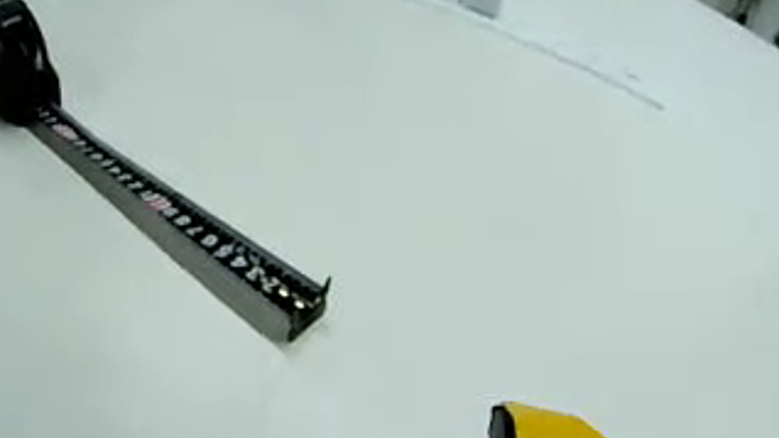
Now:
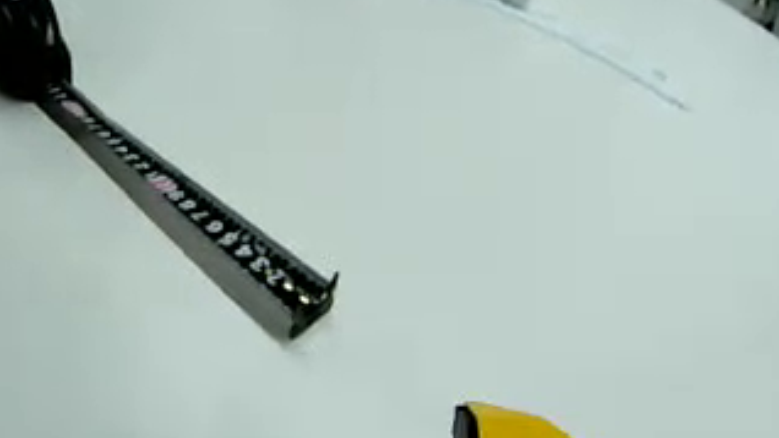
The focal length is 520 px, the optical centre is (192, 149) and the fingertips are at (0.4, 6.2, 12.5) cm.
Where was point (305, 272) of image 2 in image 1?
[299, 279]
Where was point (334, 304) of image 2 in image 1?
[328, 307]
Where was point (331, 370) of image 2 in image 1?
[329, 371]
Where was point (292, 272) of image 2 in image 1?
[287, 280]
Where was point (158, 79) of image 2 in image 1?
[145, 100]
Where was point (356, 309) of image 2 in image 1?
[349, 311]
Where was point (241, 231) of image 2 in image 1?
[235, 243]
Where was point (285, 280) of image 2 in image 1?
[280, 287]
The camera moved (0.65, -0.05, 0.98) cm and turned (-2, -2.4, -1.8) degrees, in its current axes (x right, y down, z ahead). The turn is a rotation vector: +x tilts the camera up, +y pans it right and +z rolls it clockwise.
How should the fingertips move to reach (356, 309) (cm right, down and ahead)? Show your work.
Same point in image 1: (349, 311)
Lens distortion: too large to triangulate
Depth ≈ 19.3 cm
Right of the camera ≈ 6.5 cm
Down from the camera ≈ 6.4 cm
From the fingertips = (right, down, depth) - fingertips = (6.5, 6.4, 19.3) - (0.4, 6.2, 12.5) = (6.1, 0.2, 6.8) cm
Between the fingers? no
